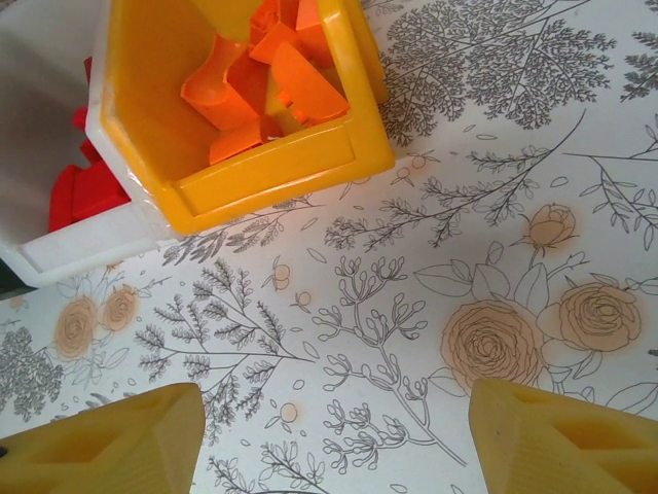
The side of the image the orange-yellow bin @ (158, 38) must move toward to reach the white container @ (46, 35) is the left.
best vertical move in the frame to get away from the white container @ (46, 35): down
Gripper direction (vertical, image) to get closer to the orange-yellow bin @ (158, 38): up.
